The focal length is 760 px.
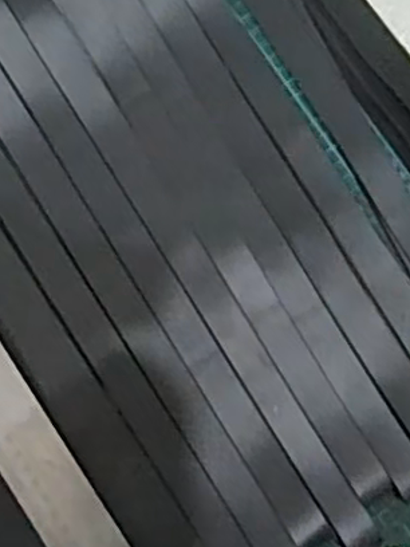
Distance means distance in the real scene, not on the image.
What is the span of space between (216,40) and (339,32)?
0.081 metres

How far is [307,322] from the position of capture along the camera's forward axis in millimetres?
458

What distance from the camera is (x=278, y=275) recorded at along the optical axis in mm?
460

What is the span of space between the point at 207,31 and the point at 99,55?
67 mm

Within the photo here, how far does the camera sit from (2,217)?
0.454 m

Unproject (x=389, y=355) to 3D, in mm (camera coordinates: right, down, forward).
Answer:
(113, 51, 458)

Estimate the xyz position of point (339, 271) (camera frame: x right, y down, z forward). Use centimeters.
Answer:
(8.3, -0.1, 46.3)

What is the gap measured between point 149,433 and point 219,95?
209mm

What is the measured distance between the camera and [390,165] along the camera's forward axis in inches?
18.60

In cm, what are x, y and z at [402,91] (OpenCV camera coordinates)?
(12.7, -11.7, 48.0)

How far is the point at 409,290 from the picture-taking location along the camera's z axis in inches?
18.29

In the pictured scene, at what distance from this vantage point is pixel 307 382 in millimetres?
455

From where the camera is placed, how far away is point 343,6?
0.485 m

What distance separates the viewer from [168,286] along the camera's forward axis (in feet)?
1.499

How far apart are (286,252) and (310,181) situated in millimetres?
47

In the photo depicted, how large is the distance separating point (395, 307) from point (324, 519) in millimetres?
134

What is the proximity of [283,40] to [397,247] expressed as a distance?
150mm

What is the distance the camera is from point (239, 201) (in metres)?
0.463
